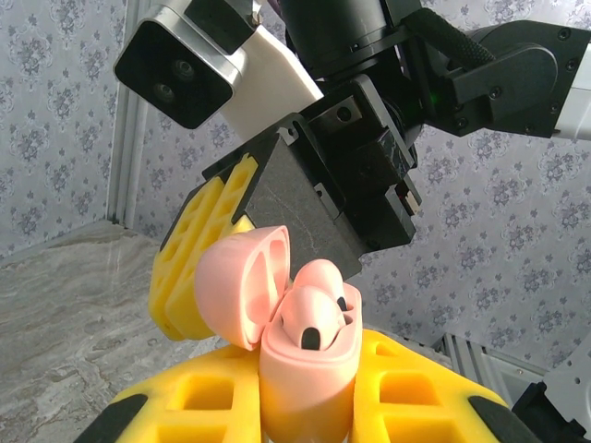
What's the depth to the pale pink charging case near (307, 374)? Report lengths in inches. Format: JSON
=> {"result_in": 2.6}
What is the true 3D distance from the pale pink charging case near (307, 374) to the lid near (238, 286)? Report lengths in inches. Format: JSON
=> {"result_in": 0.8}
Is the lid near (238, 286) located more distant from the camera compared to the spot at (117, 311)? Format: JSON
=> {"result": false}
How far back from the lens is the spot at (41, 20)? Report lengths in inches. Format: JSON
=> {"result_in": 20.0}
